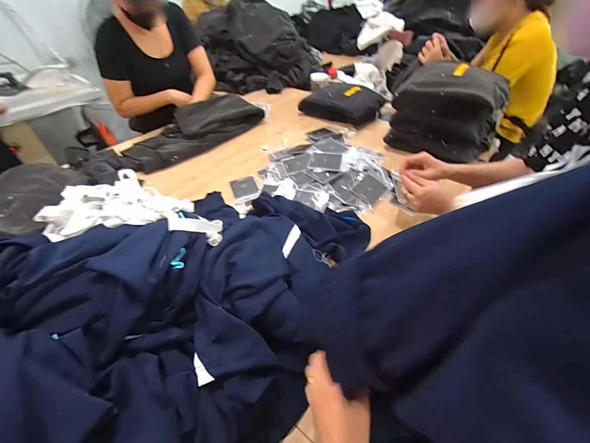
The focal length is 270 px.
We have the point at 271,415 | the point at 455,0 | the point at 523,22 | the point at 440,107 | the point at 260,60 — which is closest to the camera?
the point at 271,415

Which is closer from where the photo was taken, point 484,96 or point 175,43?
point 484,96

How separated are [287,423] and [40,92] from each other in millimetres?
1894

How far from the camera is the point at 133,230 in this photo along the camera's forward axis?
46.3 cm

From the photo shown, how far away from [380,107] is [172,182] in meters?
0.976

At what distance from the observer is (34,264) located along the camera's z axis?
14.90 inches

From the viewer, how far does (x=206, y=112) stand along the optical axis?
1.050 meters

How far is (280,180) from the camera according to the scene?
83.3cm

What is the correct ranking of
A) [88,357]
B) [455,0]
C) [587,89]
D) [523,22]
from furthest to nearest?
[455,0] > [523,22] > [587,89] > [88,357]

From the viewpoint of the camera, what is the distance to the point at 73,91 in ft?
4.857

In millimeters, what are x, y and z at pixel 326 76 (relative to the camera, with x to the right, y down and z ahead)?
(170, -782, 1442)

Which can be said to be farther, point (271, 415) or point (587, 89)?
point (587, 89)

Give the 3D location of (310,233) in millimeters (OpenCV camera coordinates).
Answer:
(38, 30, 658)

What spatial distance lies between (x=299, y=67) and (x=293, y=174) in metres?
1.014

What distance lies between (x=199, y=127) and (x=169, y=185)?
257mm

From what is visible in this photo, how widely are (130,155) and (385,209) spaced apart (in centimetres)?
88.6

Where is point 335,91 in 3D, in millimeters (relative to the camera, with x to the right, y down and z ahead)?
(181, -583, 1202)

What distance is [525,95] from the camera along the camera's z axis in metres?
1.064

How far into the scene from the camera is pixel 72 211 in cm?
51.3

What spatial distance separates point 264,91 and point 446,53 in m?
0.897

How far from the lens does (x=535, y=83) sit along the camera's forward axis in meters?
1.024

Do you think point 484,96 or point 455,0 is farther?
point 455,0

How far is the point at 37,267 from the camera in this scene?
1.239ft
